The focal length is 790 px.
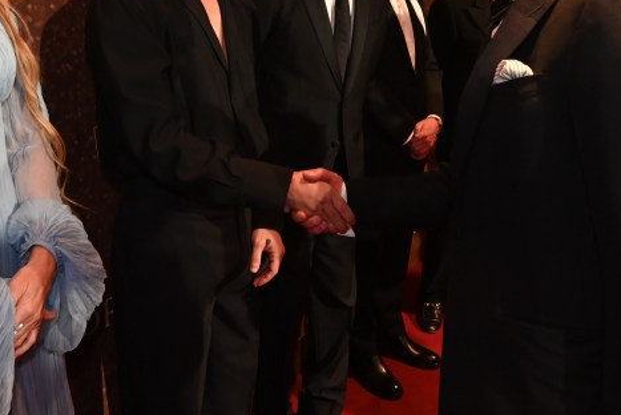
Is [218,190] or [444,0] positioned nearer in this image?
[218,190]

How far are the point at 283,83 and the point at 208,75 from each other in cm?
76

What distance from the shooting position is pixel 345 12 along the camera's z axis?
285cm

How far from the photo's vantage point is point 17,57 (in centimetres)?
155

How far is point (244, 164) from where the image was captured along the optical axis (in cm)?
195

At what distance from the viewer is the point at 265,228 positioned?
234cm

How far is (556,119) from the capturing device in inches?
50.0

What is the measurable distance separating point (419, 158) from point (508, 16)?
2.09 meters

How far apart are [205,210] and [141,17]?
51 cm

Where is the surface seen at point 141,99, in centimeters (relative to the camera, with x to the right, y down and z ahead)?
(-41, -26, 185)

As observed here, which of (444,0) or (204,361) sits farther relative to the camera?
(444,0)

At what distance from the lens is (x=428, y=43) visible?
12.1ft

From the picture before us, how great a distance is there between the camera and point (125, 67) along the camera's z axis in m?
1.84

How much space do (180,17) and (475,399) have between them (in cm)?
114

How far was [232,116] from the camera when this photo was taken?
6.77ft

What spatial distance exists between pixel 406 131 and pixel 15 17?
2.00m

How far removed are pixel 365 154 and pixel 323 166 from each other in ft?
1.92

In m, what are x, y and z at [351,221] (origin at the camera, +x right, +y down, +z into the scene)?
(0.10, 0.03, 2.01)

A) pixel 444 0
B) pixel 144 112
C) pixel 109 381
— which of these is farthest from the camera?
pixel 444 0

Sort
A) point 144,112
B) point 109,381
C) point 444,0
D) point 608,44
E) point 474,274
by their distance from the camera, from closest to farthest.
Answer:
point 608,44, point 474,274, point 144,112, point 109,381, point 444,0

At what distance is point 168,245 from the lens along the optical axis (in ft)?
6.40

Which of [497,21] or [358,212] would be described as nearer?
[497,21]

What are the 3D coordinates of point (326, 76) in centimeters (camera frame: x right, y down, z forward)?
(5, -46, 276)
